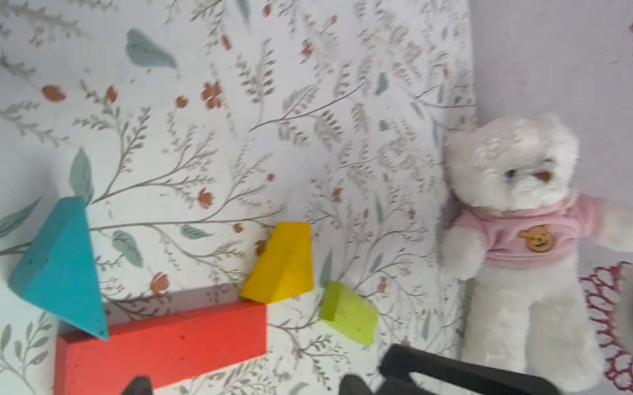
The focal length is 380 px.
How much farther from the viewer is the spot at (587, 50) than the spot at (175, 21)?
38.2 centimetres
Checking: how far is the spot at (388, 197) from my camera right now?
38.7 centimetres
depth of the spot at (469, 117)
57.6 centimetres
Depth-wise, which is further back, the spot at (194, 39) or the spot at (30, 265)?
The spot at (194, 39)
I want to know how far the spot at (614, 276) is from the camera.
59.4 centimetres
